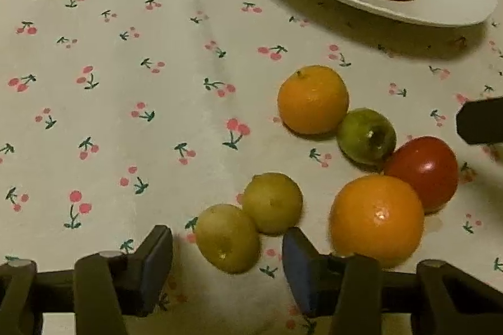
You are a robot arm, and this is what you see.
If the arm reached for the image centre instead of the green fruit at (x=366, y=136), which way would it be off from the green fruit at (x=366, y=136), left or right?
Left.
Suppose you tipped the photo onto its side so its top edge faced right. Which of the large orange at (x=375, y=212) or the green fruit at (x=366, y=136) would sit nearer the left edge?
The large orange.
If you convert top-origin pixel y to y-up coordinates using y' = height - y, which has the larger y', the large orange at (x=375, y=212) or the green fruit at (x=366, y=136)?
The green fruit.
